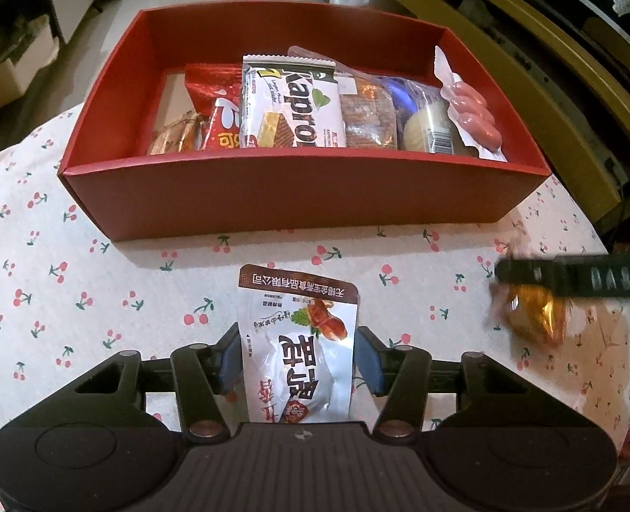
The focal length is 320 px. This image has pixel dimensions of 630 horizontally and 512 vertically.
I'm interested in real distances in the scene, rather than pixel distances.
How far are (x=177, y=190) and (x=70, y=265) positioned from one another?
0.098 m

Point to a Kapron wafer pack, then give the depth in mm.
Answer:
(291, 107), 163 mm

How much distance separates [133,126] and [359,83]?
16.5cm

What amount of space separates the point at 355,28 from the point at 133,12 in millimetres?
1205

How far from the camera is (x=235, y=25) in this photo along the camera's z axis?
0.707 feet

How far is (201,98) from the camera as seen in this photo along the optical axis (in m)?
0.167

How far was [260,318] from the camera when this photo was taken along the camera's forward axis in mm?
144

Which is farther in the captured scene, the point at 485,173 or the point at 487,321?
the point at 487,321

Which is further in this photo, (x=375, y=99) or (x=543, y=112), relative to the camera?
(x=543, y=112)

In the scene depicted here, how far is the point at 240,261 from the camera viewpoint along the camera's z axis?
0.590 feet

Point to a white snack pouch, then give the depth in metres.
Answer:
(299,313), 0.148 metres

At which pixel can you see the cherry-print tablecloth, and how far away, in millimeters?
(46,279), 151 millimeters

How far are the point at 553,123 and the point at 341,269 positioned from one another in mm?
341

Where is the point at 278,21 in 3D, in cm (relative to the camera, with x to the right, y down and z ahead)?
(-2.9, -20.0, 22.0)

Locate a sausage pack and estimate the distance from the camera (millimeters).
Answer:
(474,115), 181 millimeters

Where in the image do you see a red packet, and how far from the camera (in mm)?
[222,115], 164 mm

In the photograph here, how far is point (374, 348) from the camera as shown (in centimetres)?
11.8

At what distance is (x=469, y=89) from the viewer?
0.629 feet

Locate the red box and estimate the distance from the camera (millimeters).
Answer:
(295, 197), 160 millimeters

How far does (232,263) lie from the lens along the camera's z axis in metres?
0.178

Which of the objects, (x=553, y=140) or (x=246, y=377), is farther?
(x=553, y=140)

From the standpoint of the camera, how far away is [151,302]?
0.527 ft

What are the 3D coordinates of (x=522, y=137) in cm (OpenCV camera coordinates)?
(15.1, -8.6, 18.7)
